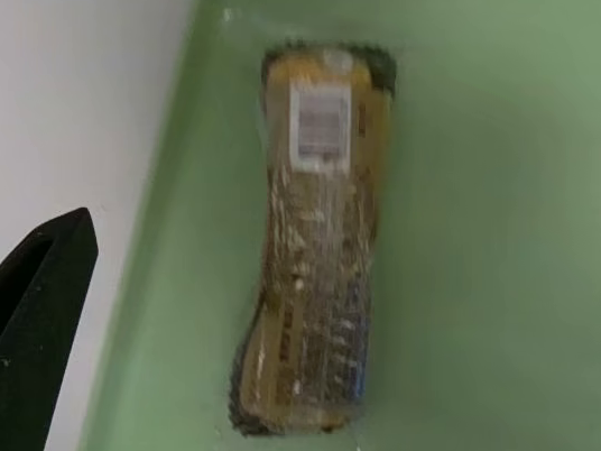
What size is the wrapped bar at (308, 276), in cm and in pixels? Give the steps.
Physical span ≈ 11.5 cm
Edges: (293, 433), (331, 42)
Span in pixels = sqrt((331 - 293)^2 + (433 - 42)^2) = 393 px
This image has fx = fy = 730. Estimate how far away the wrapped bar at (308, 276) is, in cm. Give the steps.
Depth = focal length * physical span / span in pixels = 730 * 11.5 / 393 = 21.4 cm
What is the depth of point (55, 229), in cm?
10.9
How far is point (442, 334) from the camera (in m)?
0.228
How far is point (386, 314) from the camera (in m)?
0.234
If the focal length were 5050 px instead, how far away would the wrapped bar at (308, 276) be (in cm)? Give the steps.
Depth = focal length * physical span / span in pixels = 5050 * 11.5 / 393 = 147.8 cm
